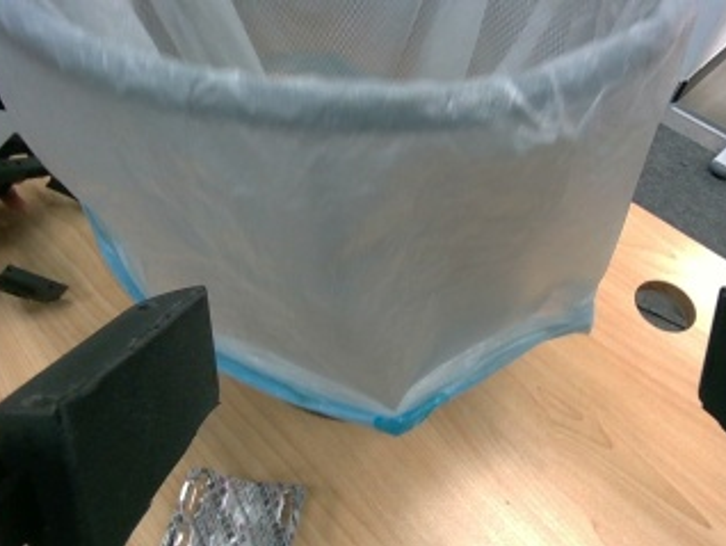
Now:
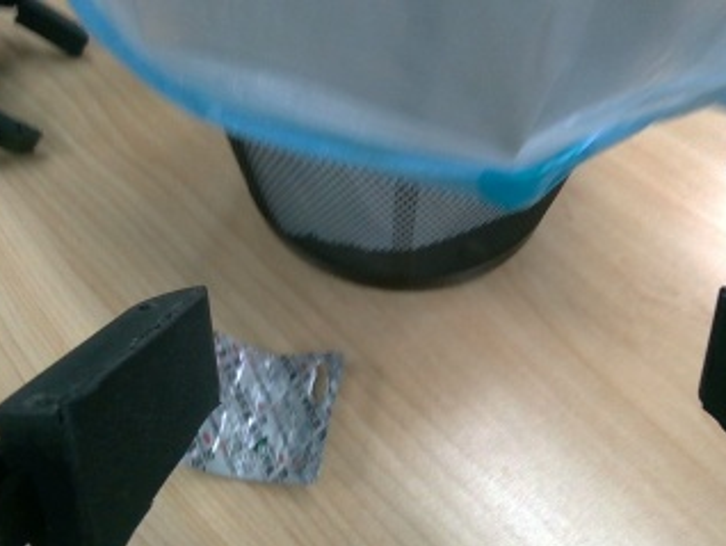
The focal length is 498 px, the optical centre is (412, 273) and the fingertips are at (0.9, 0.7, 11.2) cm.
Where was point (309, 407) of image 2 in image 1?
[277, 531]
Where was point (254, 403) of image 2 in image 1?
[235, 524]
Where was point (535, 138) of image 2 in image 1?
[412, 388]
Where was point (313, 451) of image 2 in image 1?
out of view
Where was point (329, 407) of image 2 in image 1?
[292, 533]
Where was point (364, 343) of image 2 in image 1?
[324, 468]
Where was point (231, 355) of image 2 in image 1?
[218, 486]
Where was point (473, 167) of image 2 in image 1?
[370, 414]
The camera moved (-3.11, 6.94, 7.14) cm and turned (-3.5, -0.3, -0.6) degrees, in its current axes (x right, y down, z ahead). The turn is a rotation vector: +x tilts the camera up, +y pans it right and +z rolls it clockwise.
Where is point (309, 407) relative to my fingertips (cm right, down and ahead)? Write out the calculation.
Same point in image 1: (277, 531)
Lens distortion: small
Without the rotation = (277, 531) rotated by (3.5, 0.3, 0.6) degrees = (281, 492)
Disparity in y = 492 - 407 = 85 px
Pixels from centre = 492 - 273 = 219 px
Depth = (focal length * move down - pixels from centre * move ahead) / disparity = (498 * 6.94 - 219 * 7.14) / 85 = (3456.12 - 1563.66) / 85 = 1892.46 / 85 = 22.3 cm
Right of the camera = (x - centre x) * depth / focal length = (309 - 412) * 22.3 / 498 = -4.6 cm
Down from the camera = (y - centre y) * depth / focal length = (407 - 273) * 22.3 / 498 = 6.0 cm
From the fingertips = (right, down, depth) - fingertips = (-4.6, 6.0, 22.3) - (0.9, 0.7, 11.2) = (-5.5, 5.3, 11.1) cm
Between the fingers? no
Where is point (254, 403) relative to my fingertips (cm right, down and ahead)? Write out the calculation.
Same point in image 1: (235, 524)
Lens distortion: small
Without the rotation = (235, 524) rotated by (3.5, 0.3, 0.6) degrees = (240, 485)
Disparity in y = 485 - 403 = 82 px
Pixels from centre = 485 - 273 = 212 px
Depth = (focal length * move down - pixels from centre * move ahead) / disparity = (498 * 6.94 - 212 * 7.14) / 82 = (3456.12 - 1513.68) / 82 = 1942.44 / 82 = 23.7 cm
Right of the camera = (x - centre x) * depth / focal length = (254 - 412) * 23.7 / 498 = -7.5 cm
Down from the camera = (y - centre y) * depth / focal length = (403 - 273) * 23.7 / 498 = 6.2 cm
From the fingertips = (right, down, depth) - fingertips = (-7.5, 6.2, 23.7) - (0.9, 0.7, 11.2) = (-8.4, 5.5, 12.5) cm
Between the fingers? no
